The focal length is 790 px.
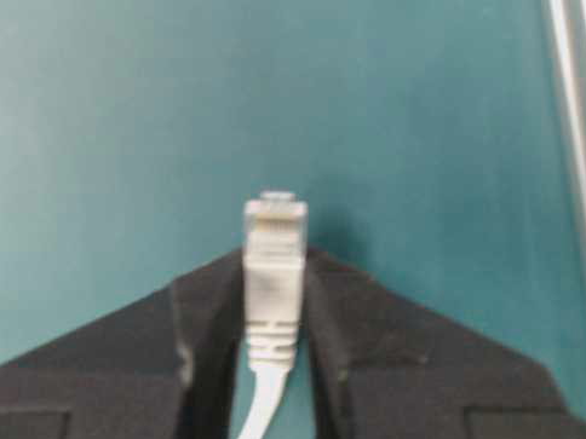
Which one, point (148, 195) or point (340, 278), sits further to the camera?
point (148, 195)

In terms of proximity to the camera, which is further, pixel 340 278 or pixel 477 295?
pixel 477 295

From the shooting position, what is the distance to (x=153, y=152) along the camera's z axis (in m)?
0.168

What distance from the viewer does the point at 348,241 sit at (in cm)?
16.5

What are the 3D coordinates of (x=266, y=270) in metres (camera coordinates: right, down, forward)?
(-0.005, 0.009, 0.146)

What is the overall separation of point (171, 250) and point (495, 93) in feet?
0.247

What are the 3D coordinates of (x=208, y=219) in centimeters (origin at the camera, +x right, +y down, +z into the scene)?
(-1.8, 0.0, 16.7)

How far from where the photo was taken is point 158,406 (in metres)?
0.077

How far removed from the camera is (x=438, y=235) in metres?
0.164

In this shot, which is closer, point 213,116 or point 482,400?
point 482,400

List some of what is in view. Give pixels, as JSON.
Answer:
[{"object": "white cable", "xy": [246, 431]}]

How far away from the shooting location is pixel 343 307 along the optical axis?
10.9 centimetres

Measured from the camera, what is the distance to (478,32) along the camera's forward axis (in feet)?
0.535

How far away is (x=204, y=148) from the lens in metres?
0.167

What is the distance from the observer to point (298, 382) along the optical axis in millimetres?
177

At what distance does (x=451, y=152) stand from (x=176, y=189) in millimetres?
58

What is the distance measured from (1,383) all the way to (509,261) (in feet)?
0.367
